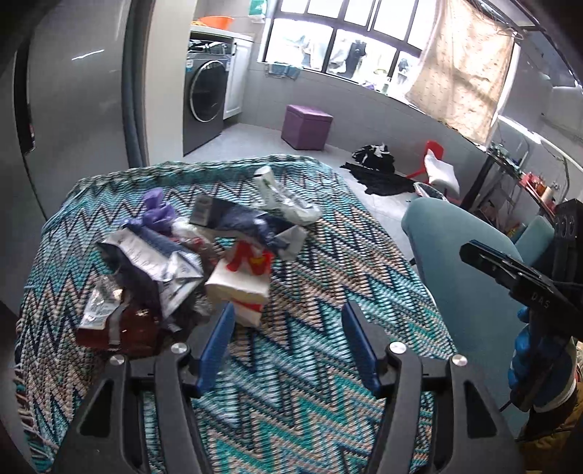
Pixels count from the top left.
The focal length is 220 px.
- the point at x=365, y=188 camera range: 154 cm.
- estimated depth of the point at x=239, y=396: 17 cm.
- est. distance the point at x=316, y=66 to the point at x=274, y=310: 232 cm.
